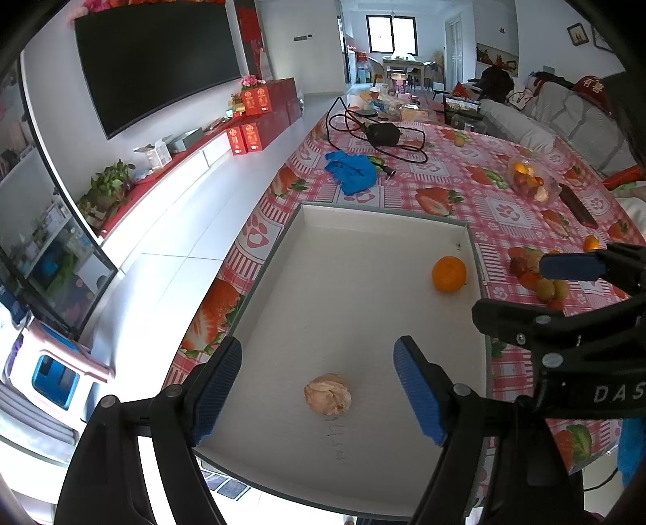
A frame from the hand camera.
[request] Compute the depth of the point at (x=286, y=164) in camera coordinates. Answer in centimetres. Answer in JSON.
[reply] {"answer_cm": 38.4}
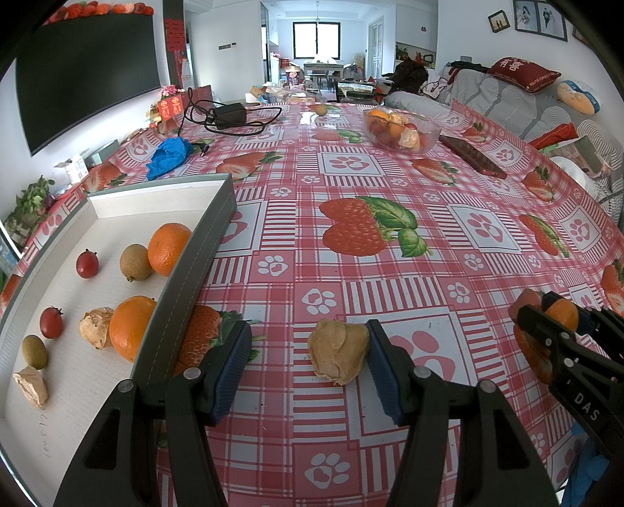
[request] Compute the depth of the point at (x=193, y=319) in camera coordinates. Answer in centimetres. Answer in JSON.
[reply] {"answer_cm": 13.1}
